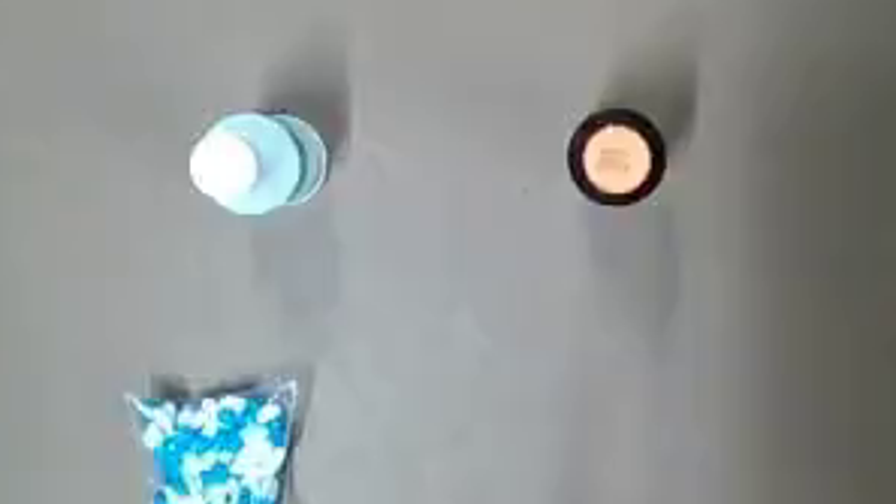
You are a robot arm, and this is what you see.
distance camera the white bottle approx. 20.1 inches
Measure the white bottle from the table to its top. approx. 4.0 inches
